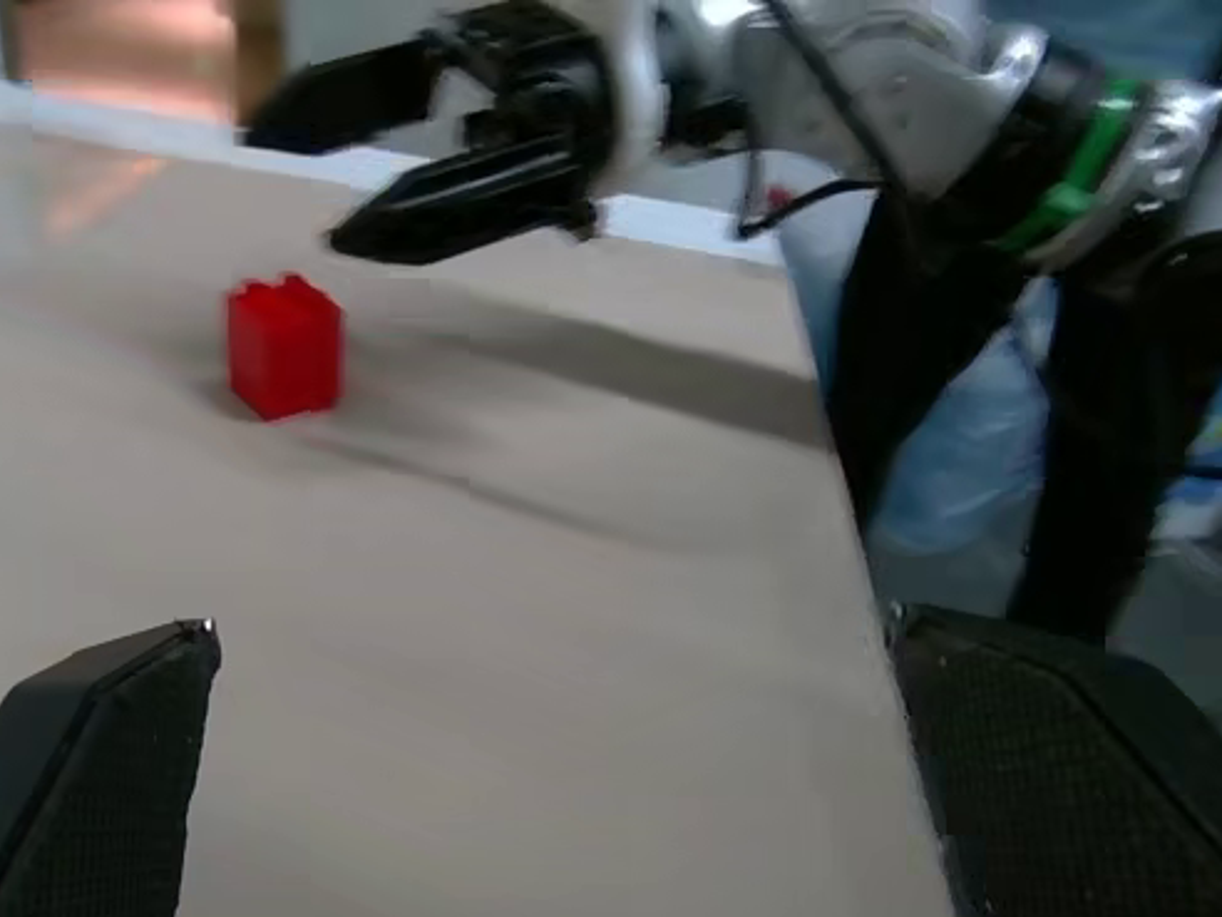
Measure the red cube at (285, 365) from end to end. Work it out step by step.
Physical size ≈ 5.3 cm
Endpoints: (285, 274), (285, 418)
Size in the image = 418 - 274 = 144 px
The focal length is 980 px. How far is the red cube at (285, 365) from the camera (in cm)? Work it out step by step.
Depth = focal length × physical size / size in the image = 980 × 5.3 / 144 = 36.1 cm
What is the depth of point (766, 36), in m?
0.337
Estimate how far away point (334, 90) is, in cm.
36.7
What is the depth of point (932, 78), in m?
0.328
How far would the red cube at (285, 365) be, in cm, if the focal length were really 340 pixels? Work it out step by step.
Depth = focal length × physical size / size in the image = 340 × 5.3 / 144 = 12.5 cm
